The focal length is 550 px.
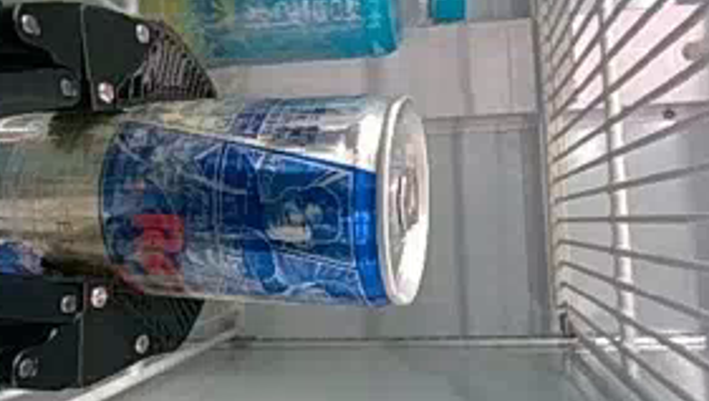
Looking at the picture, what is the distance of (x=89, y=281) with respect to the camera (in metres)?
0.132

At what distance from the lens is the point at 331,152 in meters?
0.126

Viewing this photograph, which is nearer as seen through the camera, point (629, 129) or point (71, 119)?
point (71, 119)

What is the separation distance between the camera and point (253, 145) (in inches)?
5.19

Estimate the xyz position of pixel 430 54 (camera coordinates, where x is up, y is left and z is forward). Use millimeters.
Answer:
(129, -67, 478)

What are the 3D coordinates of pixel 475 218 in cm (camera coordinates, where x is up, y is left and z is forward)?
(-1.6, -10.7, 48.0)

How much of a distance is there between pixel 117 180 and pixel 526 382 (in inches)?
11.11

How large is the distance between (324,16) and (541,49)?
215 mm

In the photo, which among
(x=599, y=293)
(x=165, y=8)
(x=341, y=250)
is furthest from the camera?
(x=599, y=293)

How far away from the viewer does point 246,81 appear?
1.677 ft

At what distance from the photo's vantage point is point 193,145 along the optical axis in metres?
0.136

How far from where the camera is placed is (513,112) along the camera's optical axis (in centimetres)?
46.3

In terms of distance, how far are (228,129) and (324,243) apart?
0.037 metres

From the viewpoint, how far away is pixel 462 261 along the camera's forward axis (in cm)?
48.0

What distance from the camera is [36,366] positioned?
12.1 centimetres

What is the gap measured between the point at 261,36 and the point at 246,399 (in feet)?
0.717

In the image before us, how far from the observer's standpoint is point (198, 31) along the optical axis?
347mm

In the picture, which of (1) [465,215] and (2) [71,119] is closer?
(2) [71,119]

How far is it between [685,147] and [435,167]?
21.3 cm

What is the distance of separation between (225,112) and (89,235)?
4.6 centimetres

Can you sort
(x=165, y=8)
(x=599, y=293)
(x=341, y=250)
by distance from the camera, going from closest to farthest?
(x=341, y=250), (x=165, y=8), (x=599, y=293)

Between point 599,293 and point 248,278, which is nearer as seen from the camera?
point 248,278

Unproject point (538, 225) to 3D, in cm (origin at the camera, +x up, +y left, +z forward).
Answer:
(-2.2, -16.1, 47.0)
